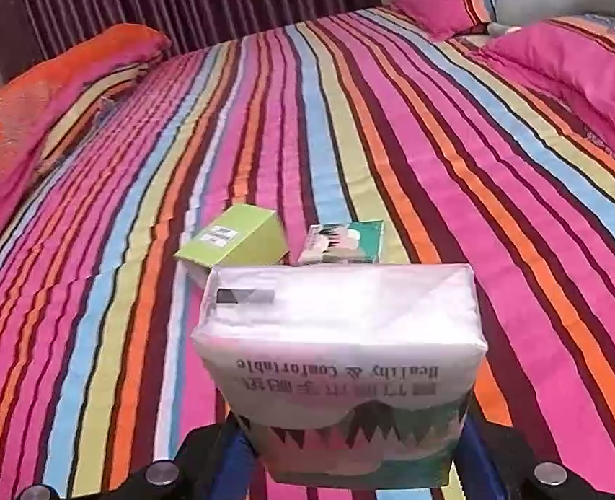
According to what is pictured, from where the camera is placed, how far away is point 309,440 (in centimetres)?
9.5

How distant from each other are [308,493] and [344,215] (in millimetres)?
278

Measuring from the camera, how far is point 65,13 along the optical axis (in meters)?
2.319

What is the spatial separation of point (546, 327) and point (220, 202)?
38.5cm

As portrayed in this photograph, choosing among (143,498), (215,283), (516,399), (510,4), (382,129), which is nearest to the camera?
(143,498)

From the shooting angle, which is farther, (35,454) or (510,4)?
(510,4)

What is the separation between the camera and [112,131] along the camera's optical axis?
91.6 centimetres

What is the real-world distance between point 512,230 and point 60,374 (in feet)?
1.474

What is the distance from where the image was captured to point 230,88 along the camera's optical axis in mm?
917

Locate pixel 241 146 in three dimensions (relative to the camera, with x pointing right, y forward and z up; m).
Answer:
(-0.100, 0.640, 0.152)

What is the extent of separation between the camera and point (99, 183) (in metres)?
0.685

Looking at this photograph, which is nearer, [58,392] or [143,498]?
[143,498]

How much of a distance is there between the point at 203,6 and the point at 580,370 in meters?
2.849

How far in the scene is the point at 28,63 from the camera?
245.0cm

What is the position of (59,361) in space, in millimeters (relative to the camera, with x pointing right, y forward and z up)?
(-252, 385, -107)

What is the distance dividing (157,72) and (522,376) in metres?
1.427

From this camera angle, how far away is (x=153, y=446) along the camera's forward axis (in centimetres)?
29.1

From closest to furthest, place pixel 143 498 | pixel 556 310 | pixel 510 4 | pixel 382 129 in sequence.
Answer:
pixel 143 498 → pixel 556 310 → pixel 382 129 → pixel 510 4

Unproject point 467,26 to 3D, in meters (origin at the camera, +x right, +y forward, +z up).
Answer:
(0.351, 0.877, 0.521)

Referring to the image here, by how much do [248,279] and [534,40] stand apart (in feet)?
2.496

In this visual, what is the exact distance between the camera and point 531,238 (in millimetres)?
355

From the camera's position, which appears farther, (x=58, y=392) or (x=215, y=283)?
(x=58, y=392)

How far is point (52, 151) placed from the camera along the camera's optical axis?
81.9cm
